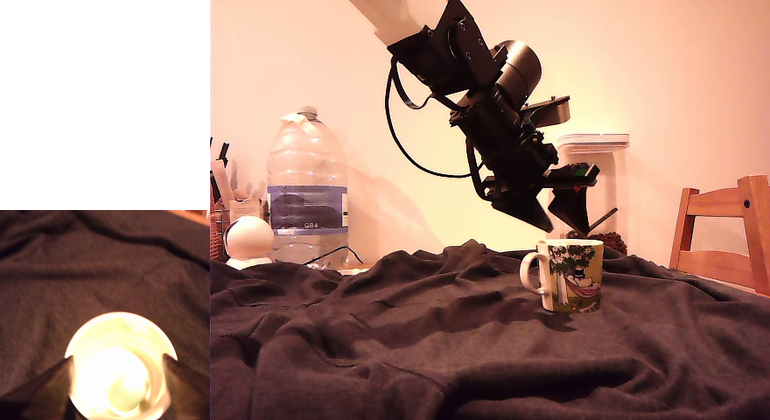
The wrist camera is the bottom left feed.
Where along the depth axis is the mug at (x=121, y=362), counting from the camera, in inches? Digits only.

6.4

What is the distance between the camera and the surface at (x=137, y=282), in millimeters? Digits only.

264

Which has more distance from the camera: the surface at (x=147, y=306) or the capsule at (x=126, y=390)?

surface at (x=147, y=306)

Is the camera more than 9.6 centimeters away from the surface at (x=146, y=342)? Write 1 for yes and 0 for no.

1

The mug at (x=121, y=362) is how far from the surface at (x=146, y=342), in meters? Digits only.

0.026

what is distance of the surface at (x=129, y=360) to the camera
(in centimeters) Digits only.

16.3

